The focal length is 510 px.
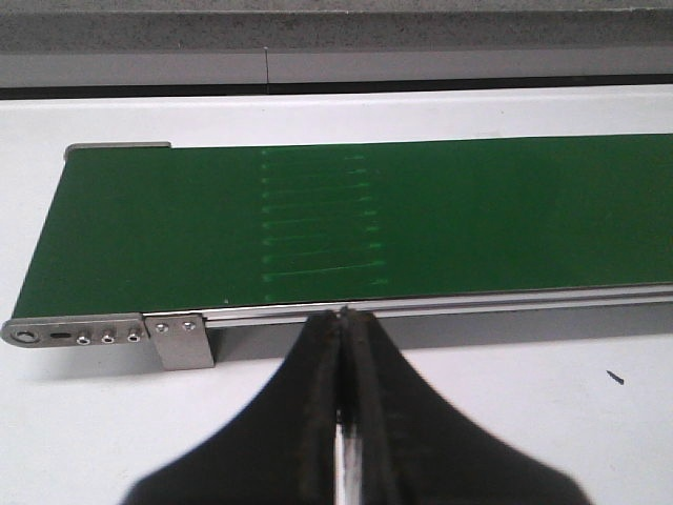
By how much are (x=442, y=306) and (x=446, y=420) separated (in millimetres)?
273

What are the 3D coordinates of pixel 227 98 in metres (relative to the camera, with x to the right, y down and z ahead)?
(-0.120, -0.143, 0.566)

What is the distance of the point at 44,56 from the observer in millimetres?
523

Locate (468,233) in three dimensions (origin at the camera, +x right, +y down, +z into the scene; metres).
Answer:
(0.095, 0.003, 0.373)

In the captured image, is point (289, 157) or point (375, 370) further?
point (289, 157)

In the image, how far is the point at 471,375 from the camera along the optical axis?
0.379m

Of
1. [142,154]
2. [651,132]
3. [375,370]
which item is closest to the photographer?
[375,370]

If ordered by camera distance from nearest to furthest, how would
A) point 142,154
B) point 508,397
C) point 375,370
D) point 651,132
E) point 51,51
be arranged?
point 375,370
point 508,397
point 142,154
point 51,51
point 651,132

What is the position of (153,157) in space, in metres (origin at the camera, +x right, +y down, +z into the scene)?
(-0.144, -0.056, 0.405)

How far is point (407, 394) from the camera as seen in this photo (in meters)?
0.082

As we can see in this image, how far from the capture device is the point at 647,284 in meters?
0.354

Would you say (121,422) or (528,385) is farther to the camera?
(528,385)

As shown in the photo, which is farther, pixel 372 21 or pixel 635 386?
pixel 372 21

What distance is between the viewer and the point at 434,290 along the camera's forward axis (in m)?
0.338

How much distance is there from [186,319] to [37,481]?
132 mm

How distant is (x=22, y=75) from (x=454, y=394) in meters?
0.523

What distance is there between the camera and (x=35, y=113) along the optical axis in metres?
0.526

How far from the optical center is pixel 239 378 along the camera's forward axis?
1.213 feet

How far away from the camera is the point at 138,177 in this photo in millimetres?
391

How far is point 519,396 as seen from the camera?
37.1cm

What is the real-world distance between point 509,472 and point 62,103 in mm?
589

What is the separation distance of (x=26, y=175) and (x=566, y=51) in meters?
0.579

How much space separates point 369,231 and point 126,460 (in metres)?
0.216
